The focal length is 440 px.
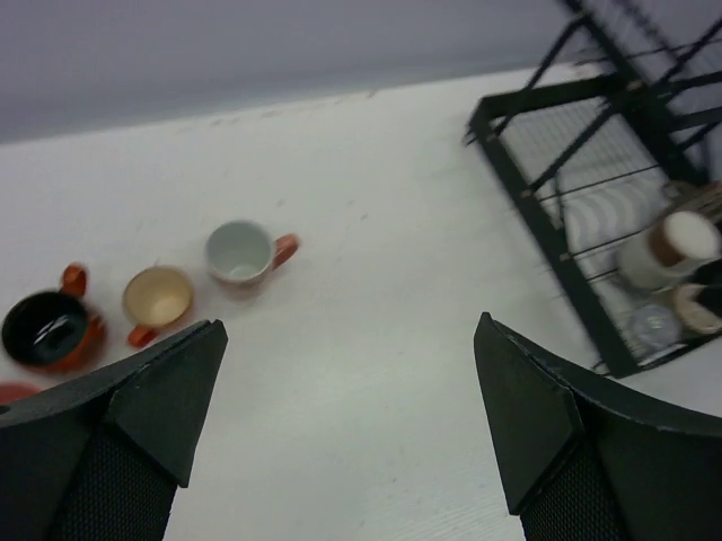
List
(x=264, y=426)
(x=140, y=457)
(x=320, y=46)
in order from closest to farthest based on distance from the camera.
1. (x=140, y=457)
2. (x=264, y=426)
3. (x=320, y=46)

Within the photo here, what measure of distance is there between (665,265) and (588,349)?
0.13 meters

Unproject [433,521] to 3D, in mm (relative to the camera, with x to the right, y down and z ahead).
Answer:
(66, 250, 440)

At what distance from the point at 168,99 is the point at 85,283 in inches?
11.21

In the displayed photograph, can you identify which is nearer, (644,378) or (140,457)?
(140,457)

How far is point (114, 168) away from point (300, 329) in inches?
12.05

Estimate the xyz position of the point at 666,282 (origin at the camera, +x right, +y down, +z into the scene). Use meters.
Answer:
(0.369, 0.010, 0.539)

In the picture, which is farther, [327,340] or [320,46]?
[320,46]

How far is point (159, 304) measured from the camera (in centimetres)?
42.6

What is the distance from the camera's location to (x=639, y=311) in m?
0.47

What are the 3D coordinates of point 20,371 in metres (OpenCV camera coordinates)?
(-0.340, 0.095, 0.426)

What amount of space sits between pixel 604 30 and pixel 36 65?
0.61 m

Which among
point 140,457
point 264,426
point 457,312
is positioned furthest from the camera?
point 457,312

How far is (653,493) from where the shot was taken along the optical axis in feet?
0.21

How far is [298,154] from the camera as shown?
59.1 cm

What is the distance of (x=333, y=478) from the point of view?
440 millimetres

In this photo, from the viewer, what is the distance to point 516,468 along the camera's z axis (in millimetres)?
109

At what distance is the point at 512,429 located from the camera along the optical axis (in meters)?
0.11

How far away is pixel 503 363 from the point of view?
121mm

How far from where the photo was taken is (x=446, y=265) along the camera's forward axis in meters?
0.56

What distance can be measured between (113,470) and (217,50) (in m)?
0.59

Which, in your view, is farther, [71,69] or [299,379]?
[71,69]

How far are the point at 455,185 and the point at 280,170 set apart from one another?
0.791 feet
